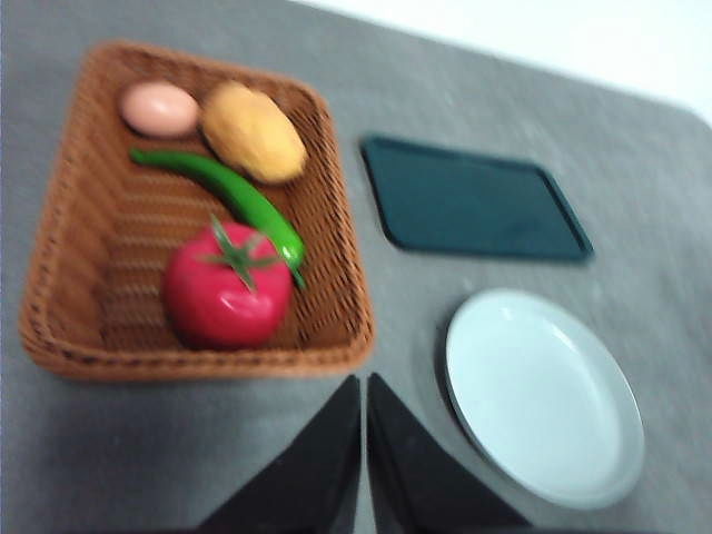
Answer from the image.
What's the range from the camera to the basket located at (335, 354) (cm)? 30.7 centimeters
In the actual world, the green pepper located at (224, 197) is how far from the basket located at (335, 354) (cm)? 16.6 centimeters
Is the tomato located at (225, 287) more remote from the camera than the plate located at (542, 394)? no
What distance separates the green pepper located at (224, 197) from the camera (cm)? 39.5 centimeters
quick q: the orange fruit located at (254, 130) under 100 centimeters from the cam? yes
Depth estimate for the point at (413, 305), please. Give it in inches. 17.4 inches
